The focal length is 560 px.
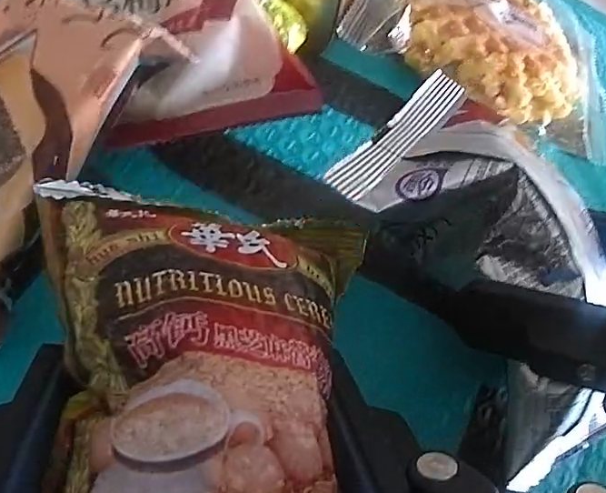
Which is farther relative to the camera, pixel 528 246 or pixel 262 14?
pixel 262 14

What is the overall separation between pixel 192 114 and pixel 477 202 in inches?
3.40

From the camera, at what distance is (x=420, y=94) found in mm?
160

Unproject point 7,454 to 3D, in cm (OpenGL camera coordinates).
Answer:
(-4.5, -3.4, -7.5)

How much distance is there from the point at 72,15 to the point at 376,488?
5.32 inches

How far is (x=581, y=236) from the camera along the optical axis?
0.128m

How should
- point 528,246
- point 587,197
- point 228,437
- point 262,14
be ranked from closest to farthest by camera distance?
point 228,437, point 528,246, point 262,14, point 587,197

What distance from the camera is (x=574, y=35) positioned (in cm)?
24.3

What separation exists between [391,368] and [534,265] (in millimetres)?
50

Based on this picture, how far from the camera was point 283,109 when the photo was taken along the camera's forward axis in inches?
6.51

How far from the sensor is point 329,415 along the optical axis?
9.8 cm

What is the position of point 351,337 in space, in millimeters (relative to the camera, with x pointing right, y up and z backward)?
(14, -25, -155)

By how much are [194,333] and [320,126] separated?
0.118 metres

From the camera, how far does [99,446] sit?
8.2cm

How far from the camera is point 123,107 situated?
15.1 centimetres

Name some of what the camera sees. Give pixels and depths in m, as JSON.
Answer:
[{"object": "brown cereal bag", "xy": [204, 345], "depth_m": 0.092}]

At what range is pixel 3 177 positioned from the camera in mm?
124

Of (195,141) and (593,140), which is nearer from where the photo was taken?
(195,141)
